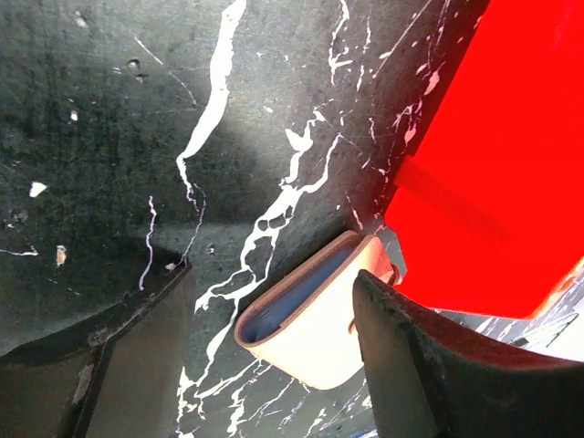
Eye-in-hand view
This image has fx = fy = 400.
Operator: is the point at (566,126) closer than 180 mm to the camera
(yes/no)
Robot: yes
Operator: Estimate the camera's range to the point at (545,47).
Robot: The depth is 129 mm.
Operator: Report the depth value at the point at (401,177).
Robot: Looks like 174 mm.
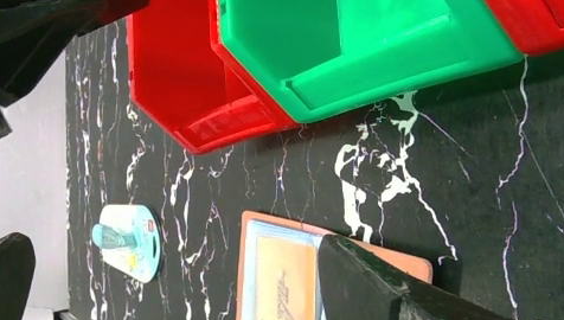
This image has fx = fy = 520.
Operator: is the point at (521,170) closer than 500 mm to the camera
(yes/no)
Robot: yes
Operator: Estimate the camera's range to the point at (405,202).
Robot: The depth is 275 mm.
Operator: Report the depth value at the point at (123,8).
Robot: Looks like 307 mm.
